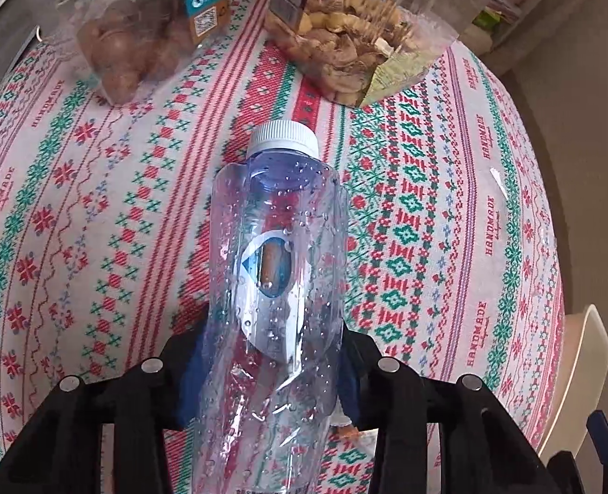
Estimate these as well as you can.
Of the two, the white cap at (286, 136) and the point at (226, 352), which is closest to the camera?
the point at (226, 352)
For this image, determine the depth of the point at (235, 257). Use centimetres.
9.6 cm
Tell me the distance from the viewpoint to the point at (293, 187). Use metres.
0.102 m
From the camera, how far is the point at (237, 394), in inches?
3.2 in
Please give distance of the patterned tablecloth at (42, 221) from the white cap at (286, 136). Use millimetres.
134 mm
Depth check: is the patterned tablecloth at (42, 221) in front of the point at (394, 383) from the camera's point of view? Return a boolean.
false
